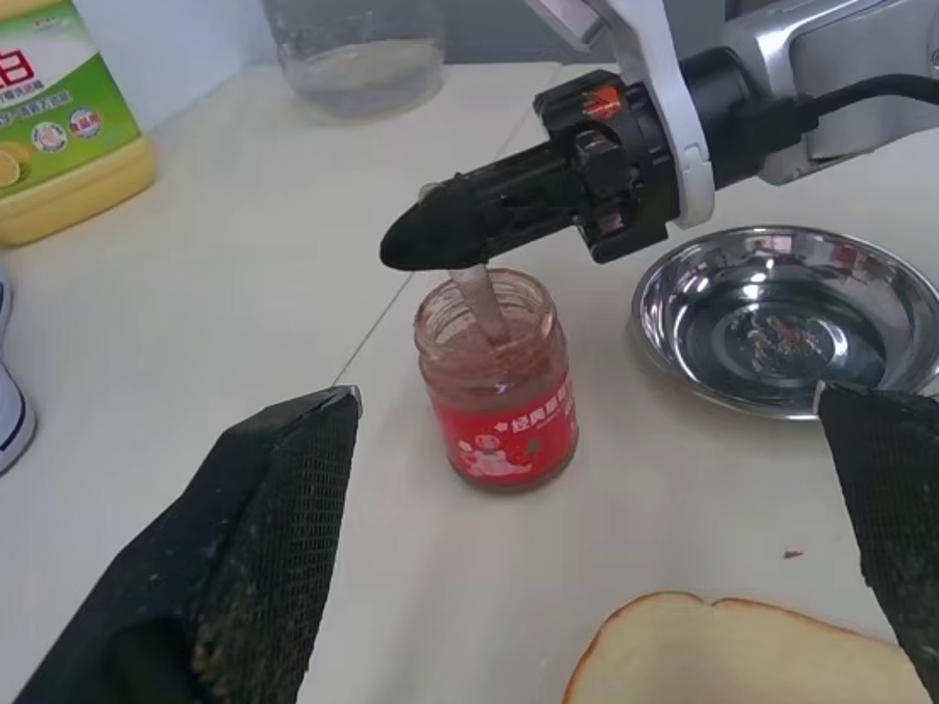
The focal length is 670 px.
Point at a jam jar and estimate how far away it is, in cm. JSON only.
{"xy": [503, 397], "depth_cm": 24.2}
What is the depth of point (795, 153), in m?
0.227
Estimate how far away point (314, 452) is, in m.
0.081
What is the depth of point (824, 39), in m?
0.206
